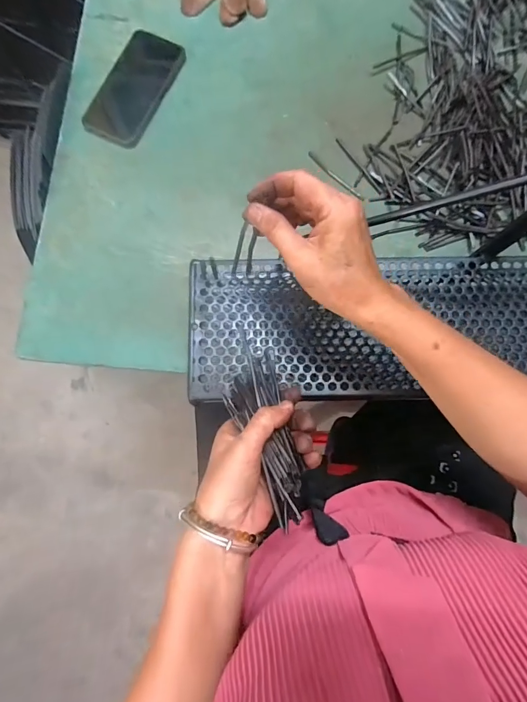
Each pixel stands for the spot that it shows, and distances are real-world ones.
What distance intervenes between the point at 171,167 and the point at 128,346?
0.804 feet

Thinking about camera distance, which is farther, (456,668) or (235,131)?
(235,131)

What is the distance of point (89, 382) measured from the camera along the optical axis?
3.461 feet

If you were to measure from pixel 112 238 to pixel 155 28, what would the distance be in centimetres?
31.6

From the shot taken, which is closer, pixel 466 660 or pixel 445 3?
pixel 466 660

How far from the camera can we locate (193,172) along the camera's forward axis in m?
0.50

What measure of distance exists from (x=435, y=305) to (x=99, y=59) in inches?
21.46

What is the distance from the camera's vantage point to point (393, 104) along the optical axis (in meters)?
0.52

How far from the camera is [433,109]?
0.52m

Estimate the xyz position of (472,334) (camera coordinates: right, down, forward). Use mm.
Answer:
(208, -16, 377)

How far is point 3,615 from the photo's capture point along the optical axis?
976mm

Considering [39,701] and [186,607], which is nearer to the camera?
[186,607]

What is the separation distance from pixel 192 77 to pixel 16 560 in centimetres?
116.4

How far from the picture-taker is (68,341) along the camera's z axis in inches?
17.64

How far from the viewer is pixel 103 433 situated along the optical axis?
106.0 centimetres

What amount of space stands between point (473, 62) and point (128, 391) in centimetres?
101.7

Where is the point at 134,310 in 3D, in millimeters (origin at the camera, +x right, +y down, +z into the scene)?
(-161, -51, 474)

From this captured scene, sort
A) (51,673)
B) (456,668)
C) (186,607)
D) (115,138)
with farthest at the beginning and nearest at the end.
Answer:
(51,673) → (115,138) → (186,607) → (456,668)

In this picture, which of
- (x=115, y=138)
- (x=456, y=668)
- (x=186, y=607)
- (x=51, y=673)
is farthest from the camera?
(x=51, y=673)

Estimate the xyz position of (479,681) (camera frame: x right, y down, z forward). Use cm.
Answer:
(10.0, 15.3, 17.6)

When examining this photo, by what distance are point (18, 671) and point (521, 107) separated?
1585 millimetres

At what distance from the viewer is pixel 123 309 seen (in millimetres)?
472

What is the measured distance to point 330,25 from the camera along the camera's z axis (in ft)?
1.78
